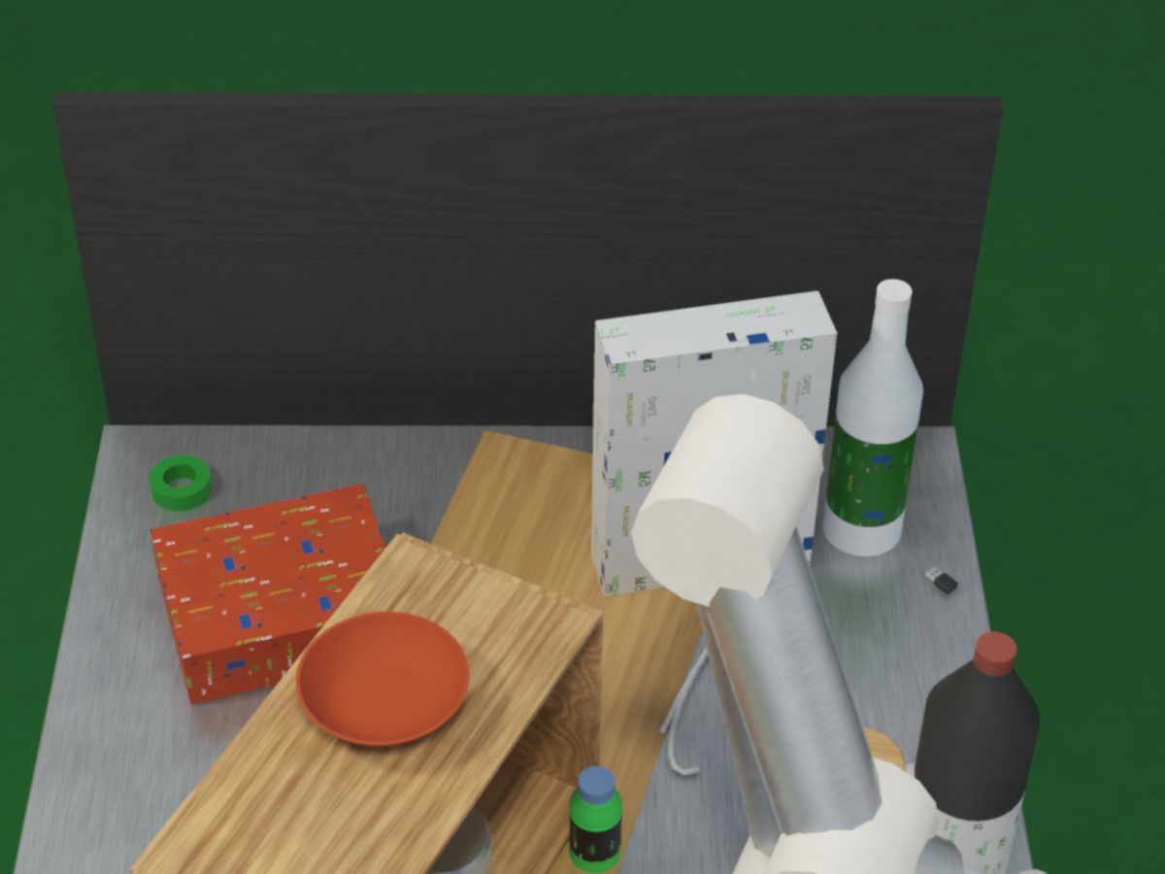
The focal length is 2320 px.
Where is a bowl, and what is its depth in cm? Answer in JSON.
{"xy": [382, 678], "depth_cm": 178.9}
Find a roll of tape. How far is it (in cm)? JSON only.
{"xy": [180, 471], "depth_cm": 227.8}
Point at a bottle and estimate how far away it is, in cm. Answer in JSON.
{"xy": [595, 822], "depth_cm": 190.5}
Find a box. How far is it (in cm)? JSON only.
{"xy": [260, 585], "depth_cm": 209.4}
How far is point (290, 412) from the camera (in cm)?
241.4
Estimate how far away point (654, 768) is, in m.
2.034
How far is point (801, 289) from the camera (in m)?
2.304
